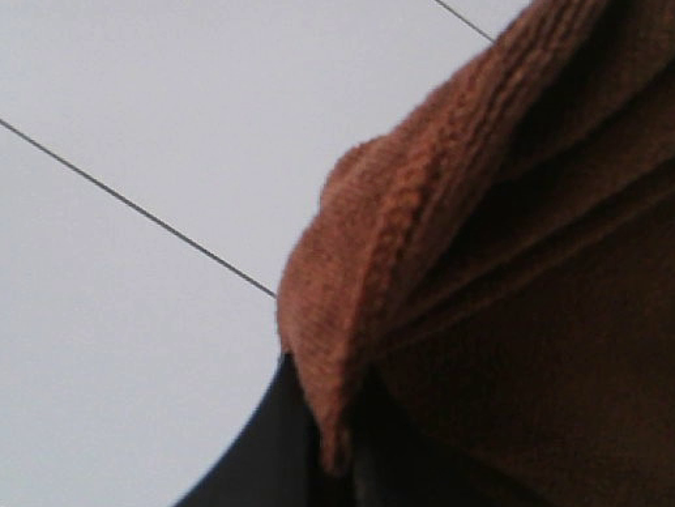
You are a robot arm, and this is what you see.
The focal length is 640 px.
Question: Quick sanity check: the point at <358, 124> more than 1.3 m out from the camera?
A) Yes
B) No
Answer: B

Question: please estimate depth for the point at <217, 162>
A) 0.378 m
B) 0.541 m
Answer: B

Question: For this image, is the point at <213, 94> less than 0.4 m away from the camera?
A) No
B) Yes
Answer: A

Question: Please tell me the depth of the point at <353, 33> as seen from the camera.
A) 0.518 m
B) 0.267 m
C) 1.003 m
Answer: A

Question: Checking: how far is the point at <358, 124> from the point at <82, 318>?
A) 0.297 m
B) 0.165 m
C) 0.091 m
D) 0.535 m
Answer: A

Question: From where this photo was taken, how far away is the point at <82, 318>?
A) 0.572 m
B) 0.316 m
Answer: A

